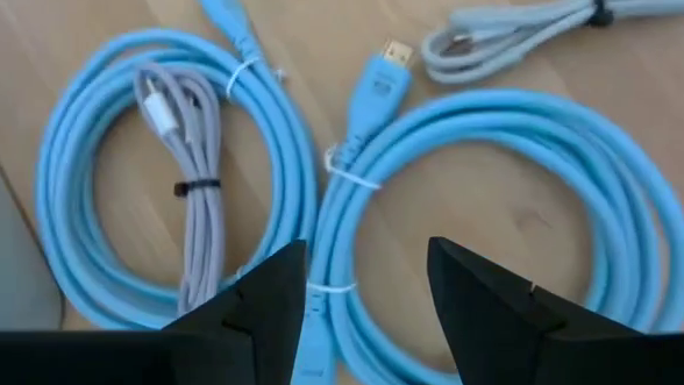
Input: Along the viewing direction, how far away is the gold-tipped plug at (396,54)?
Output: 0.169 m from the camera.
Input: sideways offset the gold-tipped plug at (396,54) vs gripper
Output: Something like 0.018 m to the right.
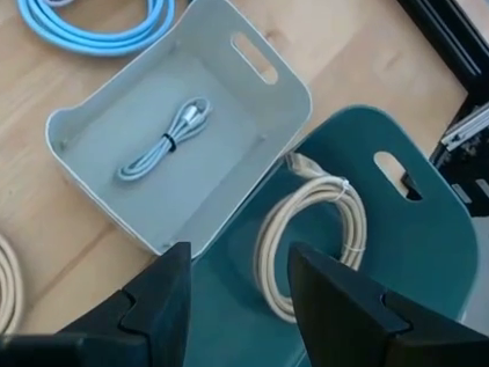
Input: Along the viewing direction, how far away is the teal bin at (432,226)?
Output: 0.342 m from the camera.
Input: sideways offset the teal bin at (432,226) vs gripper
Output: Something like 0.199 m to the right.
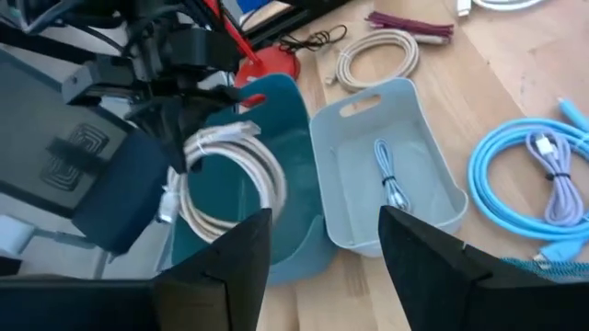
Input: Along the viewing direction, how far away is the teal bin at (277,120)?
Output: 0.492 m from the camera.
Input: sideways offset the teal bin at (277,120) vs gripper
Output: Something like 0.043 m to the left.
